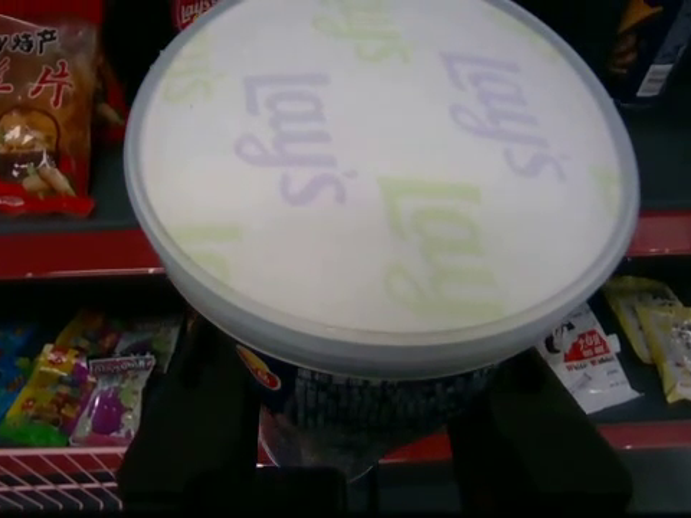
Distance of the spot at (92, 438) from the lens? A rough figure will do. 65 centimeters
For this image, is the spot at (647, 479) less than 55 centimeters away from the camera? (yes/no) No
Could you work out the distance between the spot at (120, 228) and the spot at (77, 397)? A rough figure will do. 44 centimeters
Quick sanity check: the spot at (30, 410) more than 40 centimeters out from the camera? (yes/no) Yes
